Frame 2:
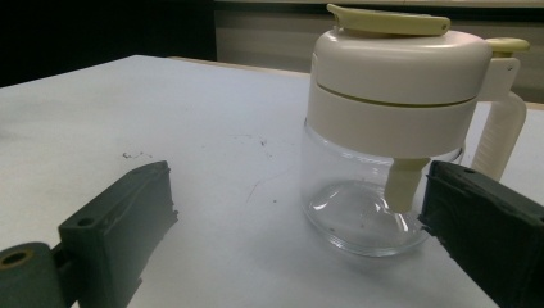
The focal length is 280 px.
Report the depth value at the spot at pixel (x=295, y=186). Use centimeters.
about 21.9 centimeters
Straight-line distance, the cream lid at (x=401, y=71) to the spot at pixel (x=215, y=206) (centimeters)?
about 14.8 centimeters
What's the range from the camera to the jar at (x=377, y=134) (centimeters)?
about 12.1 centimeters
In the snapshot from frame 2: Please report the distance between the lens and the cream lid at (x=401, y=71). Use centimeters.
about 10.7 centimeters
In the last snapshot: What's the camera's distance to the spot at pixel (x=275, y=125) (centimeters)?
about 31.3 centimeters
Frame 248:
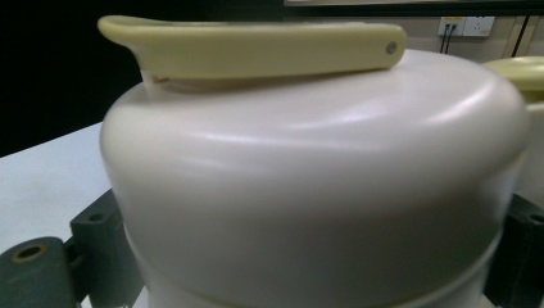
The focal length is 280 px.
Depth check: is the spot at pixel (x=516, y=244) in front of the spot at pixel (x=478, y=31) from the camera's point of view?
yes
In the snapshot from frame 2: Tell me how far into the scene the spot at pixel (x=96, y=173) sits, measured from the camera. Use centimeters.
about 23.9 centimeters
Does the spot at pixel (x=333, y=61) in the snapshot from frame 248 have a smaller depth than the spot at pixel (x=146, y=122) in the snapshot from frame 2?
yes
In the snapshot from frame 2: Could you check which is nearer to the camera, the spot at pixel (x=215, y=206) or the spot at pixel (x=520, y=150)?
the spot at pixel (x=215, y=206)
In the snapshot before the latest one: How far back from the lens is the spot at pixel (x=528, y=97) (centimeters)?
about 121.6 centimeters
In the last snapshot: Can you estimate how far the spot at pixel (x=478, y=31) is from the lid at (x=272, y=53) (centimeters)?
about 136.2 centimeters
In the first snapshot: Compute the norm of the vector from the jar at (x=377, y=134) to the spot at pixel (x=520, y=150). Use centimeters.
about 22.9 centimeters
